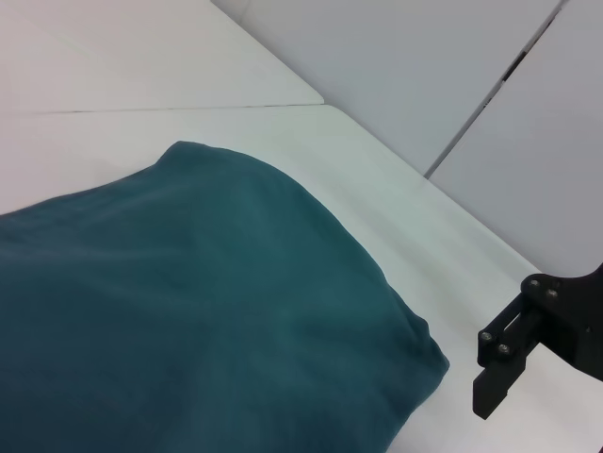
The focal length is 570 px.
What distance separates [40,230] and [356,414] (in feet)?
0.655

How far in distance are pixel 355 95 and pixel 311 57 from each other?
8.9 centimetres

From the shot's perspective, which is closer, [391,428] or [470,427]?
[391,428]

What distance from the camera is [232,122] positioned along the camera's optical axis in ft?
1.925

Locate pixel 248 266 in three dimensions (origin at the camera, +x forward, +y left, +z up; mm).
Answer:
(308, 25, -19)

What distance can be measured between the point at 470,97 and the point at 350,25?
19.6 cm

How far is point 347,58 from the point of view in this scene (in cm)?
81.5

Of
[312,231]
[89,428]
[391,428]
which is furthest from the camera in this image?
[312,231]

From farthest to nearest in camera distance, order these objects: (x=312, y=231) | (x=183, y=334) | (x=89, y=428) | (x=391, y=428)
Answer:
(x=312, y=231) → (x=391, y=428) → (x=183, y=334) → (x=89, y=428)

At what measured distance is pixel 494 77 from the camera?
72.7cm

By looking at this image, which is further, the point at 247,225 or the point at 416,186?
the point at 416,186

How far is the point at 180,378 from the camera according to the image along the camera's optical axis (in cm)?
23.2

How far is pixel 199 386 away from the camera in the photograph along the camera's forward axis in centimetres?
23.4

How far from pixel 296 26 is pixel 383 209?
35.9cm

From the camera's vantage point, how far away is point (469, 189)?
2.548 feet

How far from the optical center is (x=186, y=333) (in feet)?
0.821

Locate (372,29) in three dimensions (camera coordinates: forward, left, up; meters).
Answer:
(0.787, -0.106, 0.273)

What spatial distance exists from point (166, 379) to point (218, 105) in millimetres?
419

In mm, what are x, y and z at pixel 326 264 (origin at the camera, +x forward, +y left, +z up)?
(349, -19, -21)

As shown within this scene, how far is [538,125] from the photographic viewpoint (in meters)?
0.716

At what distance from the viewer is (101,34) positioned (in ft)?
1.889

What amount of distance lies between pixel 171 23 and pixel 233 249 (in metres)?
0.498
